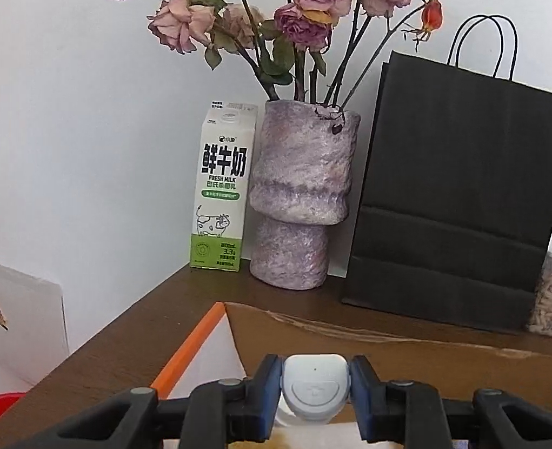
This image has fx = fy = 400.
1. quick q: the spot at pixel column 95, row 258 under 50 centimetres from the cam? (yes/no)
no
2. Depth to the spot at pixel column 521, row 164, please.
approx. 43.3 centimetres
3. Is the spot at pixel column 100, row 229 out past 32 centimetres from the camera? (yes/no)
yes
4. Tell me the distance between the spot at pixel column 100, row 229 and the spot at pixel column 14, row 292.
approx. 34.8 centimetres
